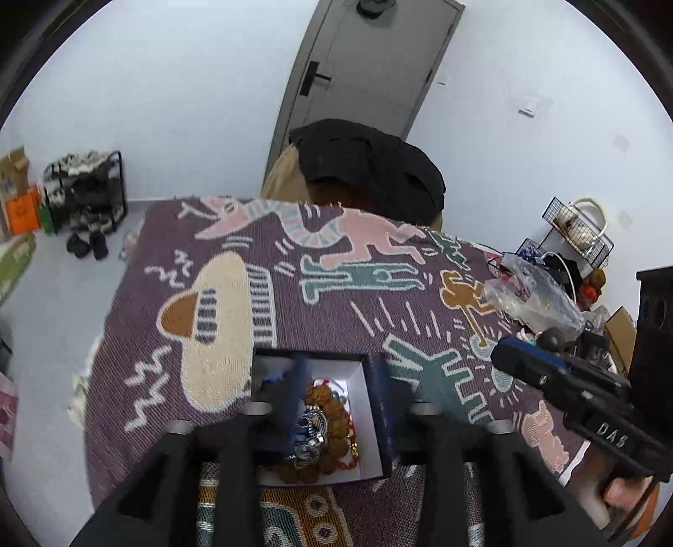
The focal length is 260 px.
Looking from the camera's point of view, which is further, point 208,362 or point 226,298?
point 226,298

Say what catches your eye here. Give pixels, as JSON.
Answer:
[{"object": "silver chain", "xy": [311, 427]}, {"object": "brown bead bracelet", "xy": [322, 394]}, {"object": "clear plastic bag", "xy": [534, 294]}]

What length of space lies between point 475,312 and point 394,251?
200 mm

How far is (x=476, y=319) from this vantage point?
1.419ft

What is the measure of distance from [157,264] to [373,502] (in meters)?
0.380

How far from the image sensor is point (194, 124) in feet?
3.684

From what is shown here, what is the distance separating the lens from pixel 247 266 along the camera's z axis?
34.6cm

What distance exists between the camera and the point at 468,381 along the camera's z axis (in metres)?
0.325

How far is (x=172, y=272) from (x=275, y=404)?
0.972ft

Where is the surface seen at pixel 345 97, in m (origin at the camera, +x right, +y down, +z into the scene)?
(0.042, -1.207, 1.275)

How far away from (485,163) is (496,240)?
0.396 m

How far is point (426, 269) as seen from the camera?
1.620 ft

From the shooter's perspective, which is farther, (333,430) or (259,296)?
(259,296)

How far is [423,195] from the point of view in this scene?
0.676 meters

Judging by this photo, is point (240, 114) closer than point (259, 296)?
No

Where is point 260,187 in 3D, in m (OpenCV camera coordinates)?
(-0.537, -0.718, 1.610)

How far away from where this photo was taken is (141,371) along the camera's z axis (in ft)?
0.638

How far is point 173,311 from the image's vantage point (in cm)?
25.7
